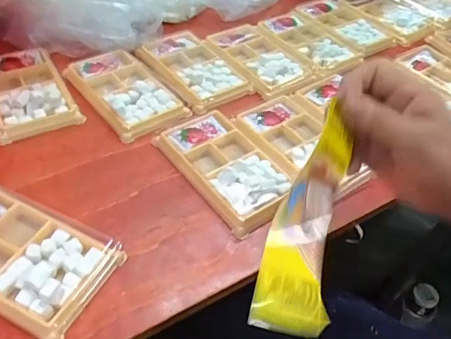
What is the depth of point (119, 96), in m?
0.45
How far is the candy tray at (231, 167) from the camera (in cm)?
39.6
